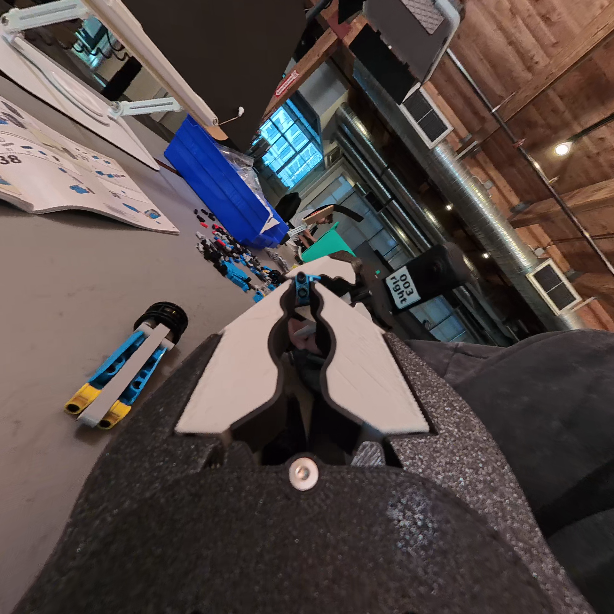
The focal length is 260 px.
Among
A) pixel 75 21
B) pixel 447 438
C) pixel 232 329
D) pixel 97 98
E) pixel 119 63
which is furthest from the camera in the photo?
pixel 119 63

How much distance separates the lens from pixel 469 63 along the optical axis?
2.978 metres

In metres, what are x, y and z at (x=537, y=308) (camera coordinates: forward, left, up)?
(3.587, -3.209, -0.016)

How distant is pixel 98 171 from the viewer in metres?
0.293

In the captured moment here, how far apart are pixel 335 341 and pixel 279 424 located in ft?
0.110

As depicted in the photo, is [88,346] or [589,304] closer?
[88,346]

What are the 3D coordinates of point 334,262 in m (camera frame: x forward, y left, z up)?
(0.230, -0.025, 0.040)

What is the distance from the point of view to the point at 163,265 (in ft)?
0.920

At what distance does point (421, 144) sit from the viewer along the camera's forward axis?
3.312m

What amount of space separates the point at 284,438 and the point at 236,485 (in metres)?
0.215

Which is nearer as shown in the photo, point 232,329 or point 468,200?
point 232,329

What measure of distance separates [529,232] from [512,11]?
2.575 m

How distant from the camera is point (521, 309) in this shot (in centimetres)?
477.4

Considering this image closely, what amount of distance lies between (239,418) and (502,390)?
1.069 ft

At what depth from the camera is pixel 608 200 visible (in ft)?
7.778

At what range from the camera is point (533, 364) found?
28.7cm

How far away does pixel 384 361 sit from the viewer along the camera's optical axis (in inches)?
3.28

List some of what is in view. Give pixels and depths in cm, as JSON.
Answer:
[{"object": "grey table", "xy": [99, 282], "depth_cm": 19.4}, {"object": "blue bin", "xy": [222, 186], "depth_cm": 56.7}, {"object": "open instruction booklet", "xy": [66, 186], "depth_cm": 21.2}, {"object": "black wheel", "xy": [171, 317], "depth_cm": 18.4}, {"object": "small blue beam assembly", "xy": [303, 295], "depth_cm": 14.1}]
